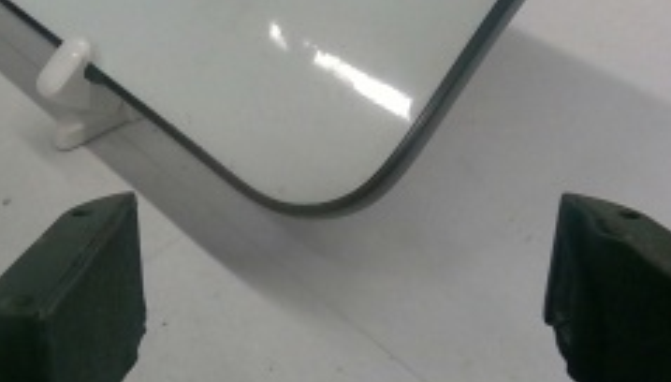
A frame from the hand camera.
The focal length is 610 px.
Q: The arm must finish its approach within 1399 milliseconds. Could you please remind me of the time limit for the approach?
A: 1399 milliseconds
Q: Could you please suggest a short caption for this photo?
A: Rounded panel corner between gripper fingers
Q: checking depth order, pixel [203, 299] or pixel [15, 40] nearer the camera?
A: pixel [203, 299]
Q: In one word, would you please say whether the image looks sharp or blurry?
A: Blurry
Q: Compute the depth of pixel [588, 102] in camera coordinates. Measure in millimetres.
A: 280
Q: Please report the distance between the lens and pixel [402, 259]. Measure in millimetres.
A: 204
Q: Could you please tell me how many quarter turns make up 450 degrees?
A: 450 degrees is five quarter turns.
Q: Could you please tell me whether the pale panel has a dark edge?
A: Yes, the pale panel has a dark edge.
Q: Checking: how far is the clip seen at [65, 74] from my camera right now? Measure in millimetres.
A: 193
